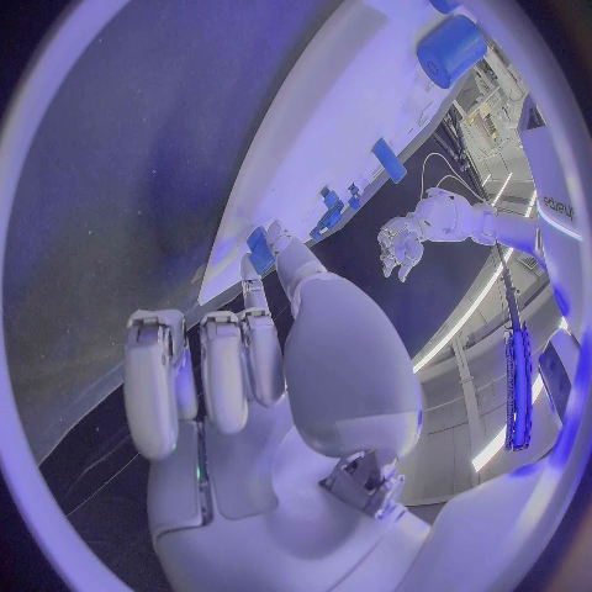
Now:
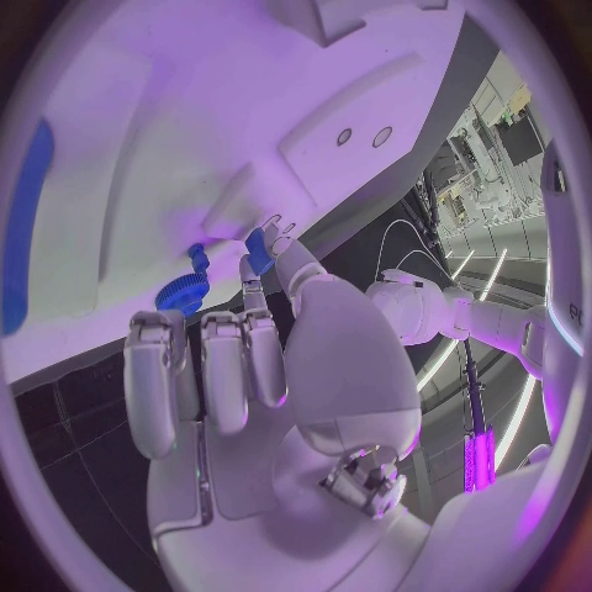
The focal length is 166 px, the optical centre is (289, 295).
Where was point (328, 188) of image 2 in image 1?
[399, 148]
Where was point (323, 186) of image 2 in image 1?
[398, 148]
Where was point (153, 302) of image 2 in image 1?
[319, 218]
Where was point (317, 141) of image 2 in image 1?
[403, 135]
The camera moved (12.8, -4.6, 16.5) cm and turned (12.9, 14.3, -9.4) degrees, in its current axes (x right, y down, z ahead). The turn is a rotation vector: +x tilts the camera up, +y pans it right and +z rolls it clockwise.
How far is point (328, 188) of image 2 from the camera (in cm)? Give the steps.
Match in image 1: (399, 148)
Lens distortion: too large to triangulate
Estimated depth ≈ 14.6 cm
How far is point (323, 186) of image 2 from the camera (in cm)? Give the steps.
Match in image 1: (398, 148)
Lens distortion: too large to triangulate
Estimated depth ≈ 13.8 cm
